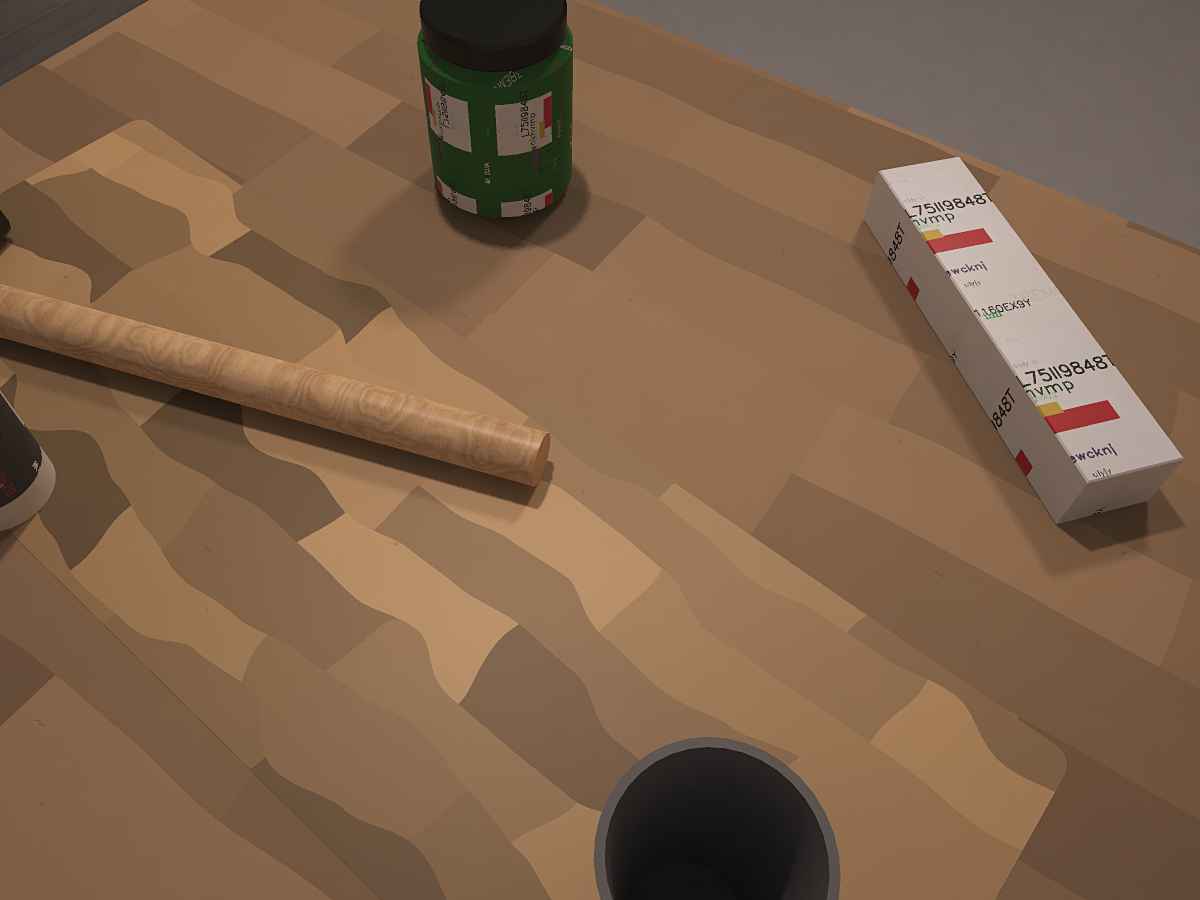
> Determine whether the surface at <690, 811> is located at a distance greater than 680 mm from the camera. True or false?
false
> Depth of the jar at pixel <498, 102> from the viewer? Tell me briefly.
493 mm.
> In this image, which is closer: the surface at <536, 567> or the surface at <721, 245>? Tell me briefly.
The surface at <536, 567> is closer to the camera.
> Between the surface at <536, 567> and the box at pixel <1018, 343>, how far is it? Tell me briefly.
Roughly 245 mm in a straight line.
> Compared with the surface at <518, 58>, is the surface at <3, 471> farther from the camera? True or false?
false
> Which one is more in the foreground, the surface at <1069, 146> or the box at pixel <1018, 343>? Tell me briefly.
I'd say the box at pixel <1018, 343>.
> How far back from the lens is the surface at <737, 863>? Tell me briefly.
About 346 mm.
